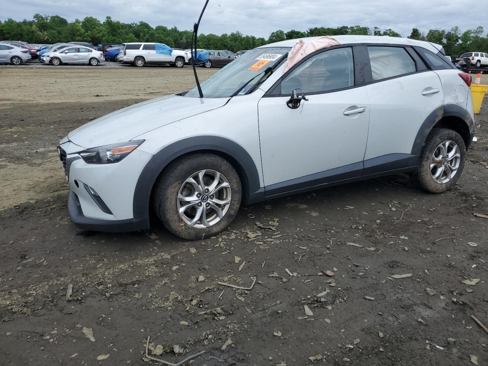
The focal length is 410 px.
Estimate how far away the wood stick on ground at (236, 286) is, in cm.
304.4
